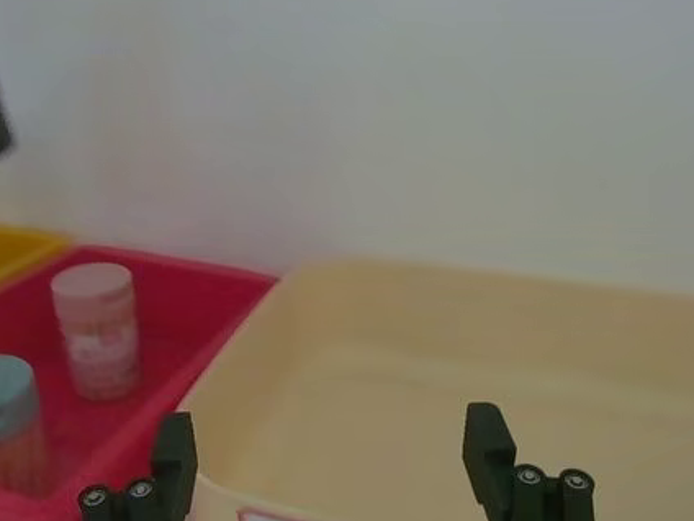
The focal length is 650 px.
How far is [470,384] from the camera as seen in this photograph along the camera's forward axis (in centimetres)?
45.1

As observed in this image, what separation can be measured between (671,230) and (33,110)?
1.498 ft

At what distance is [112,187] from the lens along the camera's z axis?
493mm

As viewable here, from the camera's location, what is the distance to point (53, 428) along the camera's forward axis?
38.2 centimetres

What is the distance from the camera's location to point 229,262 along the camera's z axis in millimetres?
493

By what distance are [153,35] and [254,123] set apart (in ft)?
0.300

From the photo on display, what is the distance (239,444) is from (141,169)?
23.2 centimetres

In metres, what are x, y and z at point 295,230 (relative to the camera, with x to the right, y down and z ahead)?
(-0.038, -0.022, 0.471)

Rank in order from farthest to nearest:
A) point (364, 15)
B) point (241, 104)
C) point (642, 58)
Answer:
point (241, 104) > point (364, 15) > point (642, 58)

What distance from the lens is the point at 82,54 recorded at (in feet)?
1.497

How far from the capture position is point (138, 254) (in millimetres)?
473

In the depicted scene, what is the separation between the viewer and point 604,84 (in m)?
0.383

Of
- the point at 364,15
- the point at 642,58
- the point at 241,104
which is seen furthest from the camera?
the point at 241,104

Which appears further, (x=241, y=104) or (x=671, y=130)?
(x=241, y=104)

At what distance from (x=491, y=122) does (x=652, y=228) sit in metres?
0.118

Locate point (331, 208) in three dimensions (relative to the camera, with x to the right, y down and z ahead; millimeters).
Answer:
(-12, -36, 458)

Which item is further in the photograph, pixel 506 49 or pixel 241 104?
pixel 241 104

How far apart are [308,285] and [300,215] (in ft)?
0.182

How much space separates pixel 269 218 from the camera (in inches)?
18.59

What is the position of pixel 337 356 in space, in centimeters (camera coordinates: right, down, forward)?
(-0.7, 7.0, 46.6)

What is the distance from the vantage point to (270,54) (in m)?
0.425

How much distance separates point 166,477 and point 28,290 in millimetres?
327
